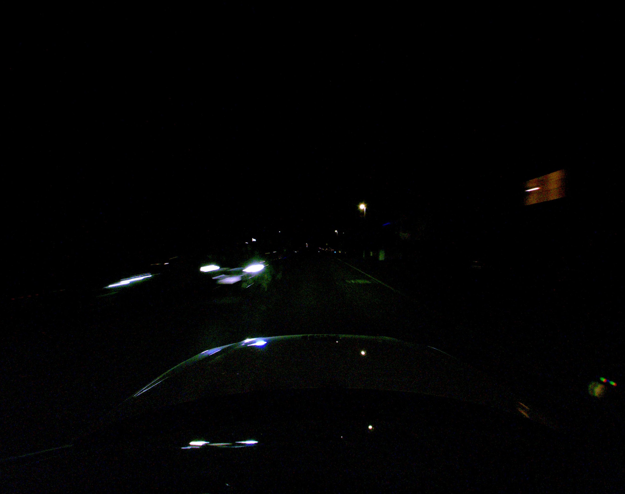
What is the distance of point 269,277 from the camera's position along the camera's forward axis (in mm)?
8372

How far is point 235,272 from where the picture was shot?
756 cm

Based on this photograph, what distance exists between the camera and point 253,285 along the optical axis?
783cm

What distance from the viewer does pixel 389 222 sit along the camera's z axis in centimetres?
2877

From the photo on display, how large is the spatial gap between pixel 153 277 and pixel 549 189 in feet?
49.7

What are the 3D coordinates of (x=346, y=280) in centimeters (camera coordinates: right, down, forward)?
(129, 153, 1025)

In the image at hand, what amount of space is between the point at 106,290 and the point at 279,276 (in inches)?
256

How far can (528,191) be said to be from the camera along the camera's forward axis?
41.1ft

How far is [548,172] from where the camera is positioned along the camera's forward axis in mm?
9882

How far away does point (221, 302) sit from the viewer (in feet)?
21.7

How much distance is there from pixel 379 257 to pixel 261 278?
2043cm

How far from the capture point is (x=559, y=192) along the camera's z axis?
31.2 feet

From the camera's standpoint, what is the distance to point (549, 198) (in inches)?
390

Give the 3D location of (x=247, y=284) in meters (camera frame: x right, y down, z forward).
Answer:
(-2.29, 1.27, 7.67)

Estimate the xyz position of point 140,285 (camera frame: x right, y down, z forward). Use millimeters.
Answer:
(-4596, 1025, 6105)
